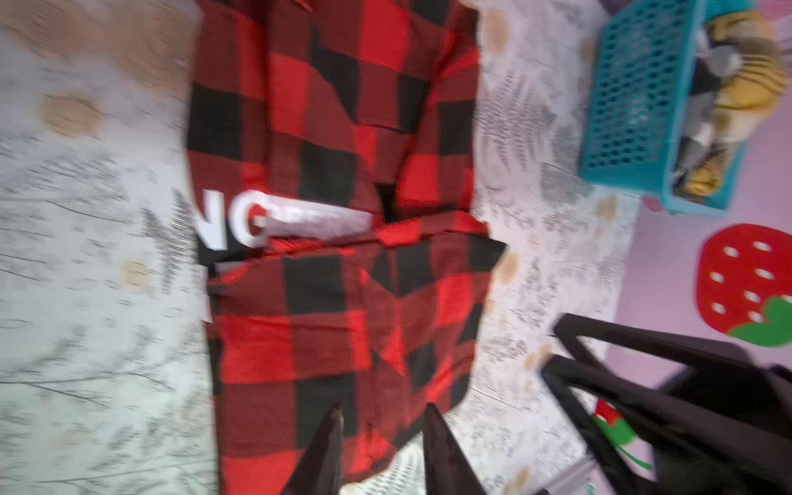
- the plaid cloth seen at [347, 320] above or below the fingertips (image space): above
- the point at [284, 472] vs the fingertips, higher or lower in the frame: lower
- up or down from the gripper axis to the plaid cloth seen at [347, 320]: down
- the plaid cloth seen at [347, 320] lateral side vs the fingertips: left
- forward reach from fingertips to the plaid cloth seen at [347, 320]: 10 cm
